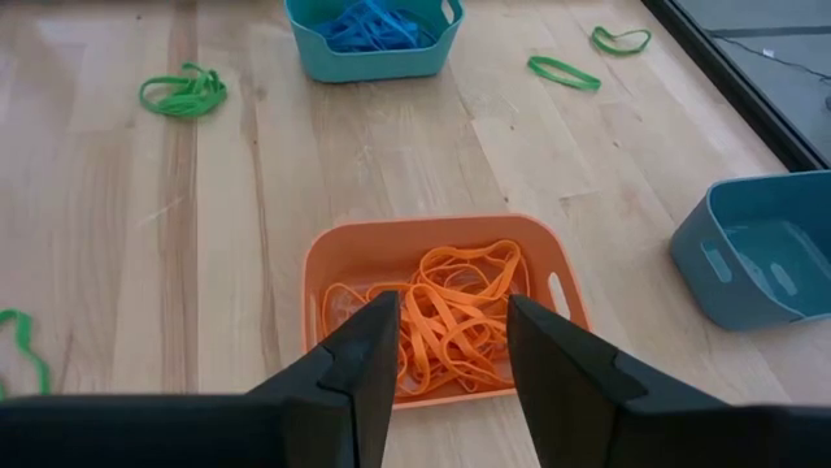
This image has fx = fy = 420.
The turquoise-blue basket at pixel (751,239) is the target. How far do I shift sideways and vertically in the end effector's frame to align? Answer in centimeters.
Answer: Go 27.0 cm to the right and 7.0 cm down.
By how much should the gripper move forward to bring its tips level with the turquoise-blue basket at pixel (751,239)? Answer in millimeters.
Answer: 233 mm or so.
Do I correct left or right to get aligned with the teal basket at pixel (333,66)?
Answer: I'd say left.
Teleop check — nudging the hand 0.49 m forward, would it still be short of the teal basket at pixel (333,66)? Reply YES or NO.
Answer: NO.
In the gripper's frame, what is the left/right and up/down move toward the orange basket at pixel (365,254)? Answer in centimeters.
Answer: The in-plane displacement from the gripper axis to the orange basket at pixel (365,254) amounts to 4.3 cm to the left and 4.7 cm down.
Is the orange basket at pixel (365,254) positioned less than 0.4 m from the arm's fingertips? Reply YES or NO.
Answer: YES.
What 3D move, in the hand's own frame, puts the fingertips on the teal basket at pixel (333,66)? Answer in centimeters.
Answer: The TCP reaches the teal basket at pixel (333,66) after a tool-frame translation of 8.5 cm to the left, 6.6 cm up and 30.0 cm forward.
